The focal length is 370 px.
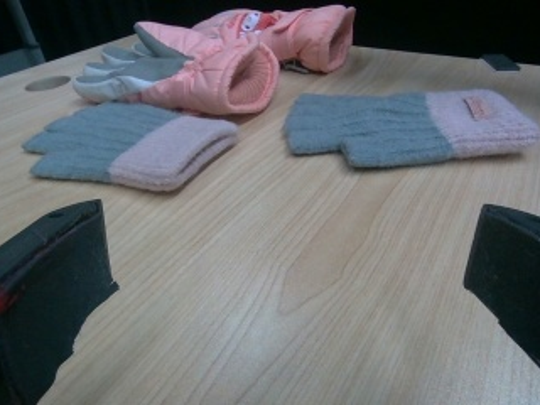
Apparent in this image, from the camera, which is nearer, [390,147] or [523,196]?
[523,196]

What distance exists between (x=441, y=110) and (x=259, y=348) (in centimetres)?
22.8

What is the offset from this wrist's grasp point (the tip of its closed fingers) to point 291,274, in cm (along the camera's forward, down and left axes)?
(5.6, 2.6, -0.5)

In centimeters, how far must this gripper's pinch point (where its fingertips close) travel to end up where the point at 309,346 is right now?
5.6

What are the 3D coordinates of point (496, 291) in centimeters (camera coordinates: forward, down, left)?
(8.6, 2.0, -5.2)

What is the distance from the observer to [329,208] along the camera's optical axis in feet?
0.679

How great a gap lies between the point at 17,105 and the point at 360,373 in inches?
15.77

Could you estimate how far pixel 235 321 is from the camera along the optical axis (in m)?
0.150

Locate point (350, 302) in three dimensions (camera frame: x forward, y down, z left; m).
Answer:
(0.156, 0.042, -0.034)

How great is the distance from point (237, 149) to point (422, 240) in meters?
0.139

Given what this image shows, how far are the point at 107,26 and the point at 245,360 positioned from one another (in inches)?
75.13

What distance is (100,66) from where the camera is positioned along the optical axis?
0.362 meters

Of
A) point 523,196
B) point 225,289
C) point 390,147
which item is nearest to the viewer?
point 225,289

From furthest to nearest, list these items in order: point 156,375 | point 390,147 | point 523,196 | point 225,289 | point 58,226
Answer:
point 390,147 > point 523,196 > point 225,289 > point 156,375 > point 58,226

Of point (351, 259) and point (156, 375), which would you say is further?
point (351, 259)

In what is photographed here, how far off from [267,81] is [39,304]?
0.934ft

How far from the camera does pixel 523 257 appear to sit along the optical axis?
0.078 metres

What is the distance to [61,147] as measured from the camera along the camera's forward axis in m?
0.265

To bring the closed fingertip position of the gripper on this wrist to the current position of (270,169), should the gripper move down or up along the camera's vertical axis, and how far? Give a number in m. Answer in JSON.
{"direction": "up", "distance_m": 0.029}

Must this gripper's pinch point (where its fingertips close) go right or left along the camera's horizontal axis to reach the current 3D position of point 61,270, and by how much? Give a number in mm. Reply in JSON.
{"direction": "left", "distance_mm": 44}

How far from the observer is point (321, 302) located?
15.7cm

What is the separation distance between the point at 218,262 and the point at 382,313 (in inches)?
3.03

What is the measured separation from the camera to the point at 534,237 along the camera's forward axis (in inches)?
2.99

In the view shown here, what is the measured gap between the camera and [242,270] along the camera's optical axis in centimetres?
17.3

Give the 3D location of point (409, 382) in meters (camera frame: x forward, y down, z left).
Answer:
(0.129, 0.063, -0.048)

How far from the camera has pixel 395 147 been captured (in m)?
0.242
